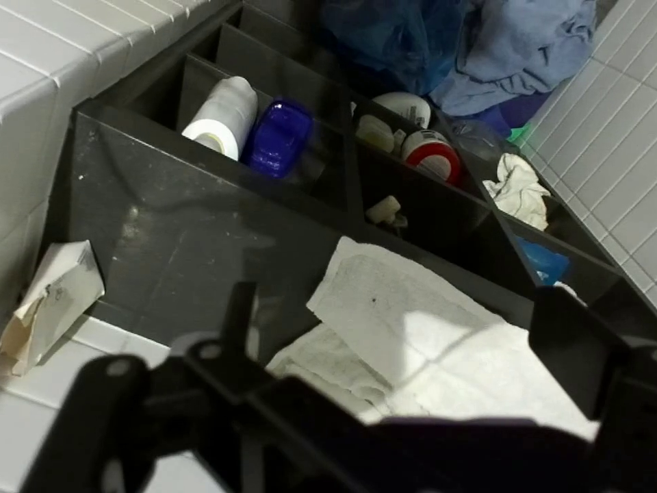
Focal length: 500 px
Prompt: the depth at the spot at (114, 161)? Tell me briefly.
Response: I'd estimate 41.4 cm.

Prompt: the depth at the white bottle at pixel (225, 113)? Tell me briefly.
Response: I'd estimate 54.2 cm.

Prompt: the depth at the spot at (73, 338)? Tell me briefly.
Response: I'd estimate 47.2 cm.

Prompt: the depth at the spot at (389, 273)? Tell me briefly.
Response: I'd estimate 46.4 cm.

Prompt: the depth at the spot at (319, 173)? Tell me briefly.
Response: I'd estimate 74.0 cm.

